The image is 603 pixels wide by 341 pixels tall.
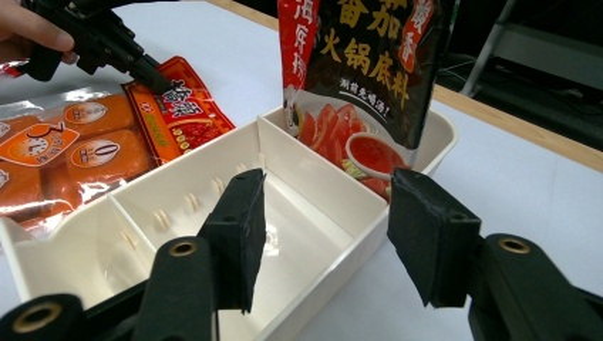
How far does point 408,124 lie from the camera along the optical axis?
154 millimetres

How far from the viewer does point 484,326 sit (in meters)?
0.064

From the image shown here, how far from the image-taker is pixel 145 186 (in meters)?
0.210

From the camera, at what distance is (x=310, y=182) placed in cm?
24.3

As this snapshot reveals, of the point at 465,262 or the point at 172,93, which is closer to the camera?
the point at 465,262

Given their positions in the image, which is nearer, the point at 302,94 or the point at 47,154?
the point at 302,94

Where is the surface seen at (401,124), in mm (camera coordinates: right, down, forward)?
(52, -24, 160)

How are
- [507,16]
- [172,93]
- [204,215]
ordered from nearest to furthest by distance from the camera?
[204,215] < [172,93] < [507,16]

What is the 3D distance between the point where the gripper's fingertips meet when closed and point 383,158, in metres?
0.083

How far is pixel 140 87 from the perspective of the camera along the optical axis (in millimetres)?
358

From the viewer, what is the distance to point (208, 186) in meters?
0.252

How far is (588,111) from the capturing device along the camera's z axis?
5.286ft

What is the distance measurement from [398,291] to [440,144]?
0.350 feet

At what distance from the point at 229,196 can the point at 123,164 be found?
222mm

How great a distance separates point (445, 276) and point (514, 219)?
9.69 inches

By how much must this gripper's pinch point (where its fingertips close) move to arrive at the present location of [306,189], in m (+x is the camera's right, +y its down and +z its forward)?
(-0.004, 0.009, 0.140)

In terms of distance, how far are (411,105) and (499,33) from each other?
1624 mm

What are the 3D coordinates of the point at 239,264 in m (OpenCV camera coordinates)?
(-0.014, 0.022, 0.073)

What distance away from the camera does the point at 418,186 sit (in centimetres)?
8.6

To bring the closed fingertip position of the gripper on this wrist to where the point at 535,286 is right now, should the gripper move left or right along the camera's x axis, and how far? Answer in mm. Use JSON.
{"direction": "right", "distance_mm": 32}

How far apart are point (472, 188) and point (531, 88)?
75.85 inches

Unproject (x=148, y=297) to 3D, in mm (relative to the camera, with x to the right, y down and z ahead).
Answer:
(-27, 22, 54)

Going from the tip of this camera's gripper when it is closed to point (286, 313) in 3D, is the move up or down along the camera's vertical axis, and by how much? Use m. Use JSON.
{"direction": "down", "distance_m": 0.047}

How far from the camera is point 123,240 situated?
217 millimetres

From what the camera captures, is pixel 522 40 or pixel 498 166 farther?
pixel 522 40

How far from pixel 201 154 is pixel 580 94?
7.288ft

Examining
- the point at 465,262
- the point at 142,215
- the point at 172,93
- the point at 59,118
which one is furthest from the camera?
the point at 172,93
